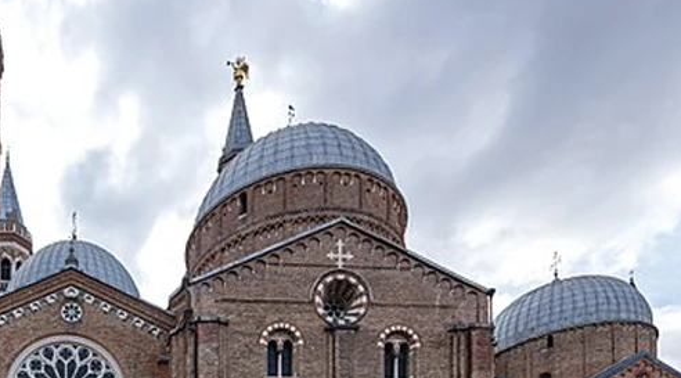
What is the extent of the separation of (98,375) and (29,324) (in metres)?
3.09

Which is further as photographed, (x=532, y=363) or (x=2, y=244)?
(x=2, y=244)

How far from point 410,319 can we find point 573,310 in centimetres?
1590

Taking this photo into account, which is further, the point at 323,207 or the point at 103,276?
the point at 103,276

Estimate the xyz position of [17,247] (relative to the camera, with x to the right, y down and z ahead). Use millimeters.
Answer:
(-23939, 4300, 72183)

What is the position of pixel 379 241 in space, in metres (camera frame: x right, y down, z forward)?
(1.33, 1.80, 34.06)

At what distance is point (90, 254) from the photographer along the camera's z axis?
4946 centimetres

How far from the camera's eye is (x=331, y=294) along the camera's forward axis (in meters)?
33.8

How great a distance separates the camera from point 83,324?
116 ft

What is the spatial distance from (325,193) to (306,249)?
7.84 meters

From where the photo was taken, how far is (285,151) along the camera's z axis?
42230 mm

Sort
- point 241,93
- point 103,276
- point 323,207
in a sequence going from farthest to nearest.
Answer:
point 241,93, point 103,276, point 323,207

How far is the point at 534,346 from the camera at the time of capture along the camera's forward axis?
4746 cm

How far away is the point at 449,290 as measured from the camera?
112 ft

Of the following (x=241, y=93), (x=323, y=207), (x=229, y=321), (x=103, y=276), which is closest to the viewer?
(x=229, y=321)

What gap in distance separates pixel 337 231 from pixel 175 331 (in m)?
6.46

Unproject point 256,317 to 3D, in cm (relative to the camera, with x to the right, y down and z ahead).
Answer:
(-276, 425, 3265)

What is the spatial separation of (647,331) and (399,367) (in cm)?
1787

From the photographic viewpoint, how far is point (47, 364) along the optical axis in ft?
114

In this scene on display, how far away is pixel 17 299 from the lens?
34.8 metres

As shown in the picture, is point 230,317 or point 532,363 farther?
point 532,363

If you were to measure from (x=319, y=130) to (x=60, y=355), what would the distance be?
1488 centimetres

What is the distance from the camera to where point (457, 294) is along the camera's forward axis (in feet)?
112
